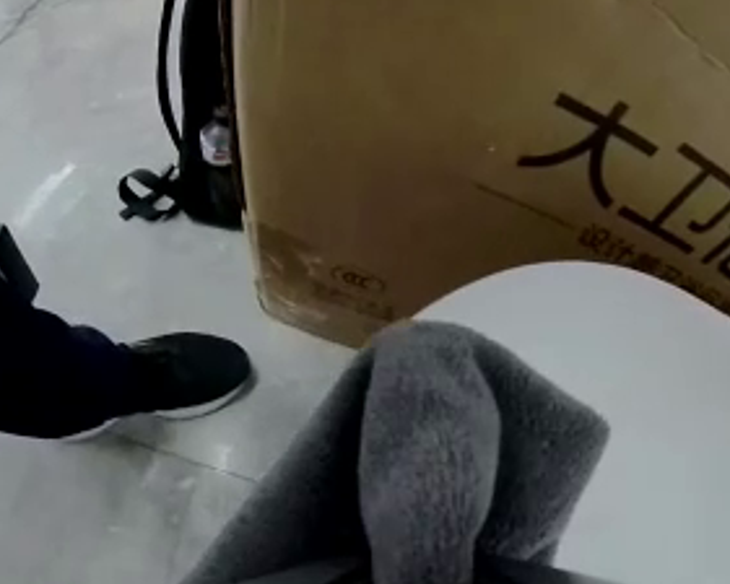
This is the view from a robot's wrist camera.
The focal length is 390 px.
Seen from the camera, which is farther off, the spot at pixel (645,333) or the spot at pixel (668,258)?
The spot at pixel (668,258).

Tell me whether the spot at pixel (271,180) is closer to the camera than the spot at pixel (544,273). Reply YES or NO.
NO.

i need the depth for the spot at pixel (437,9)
0.196 meters.

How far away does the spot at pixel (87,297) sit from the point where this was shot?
0.542 meters.

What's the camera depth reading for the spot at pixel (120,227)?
0.604 meters.

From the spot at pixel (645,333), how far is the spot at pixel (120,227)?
0.701 meters.

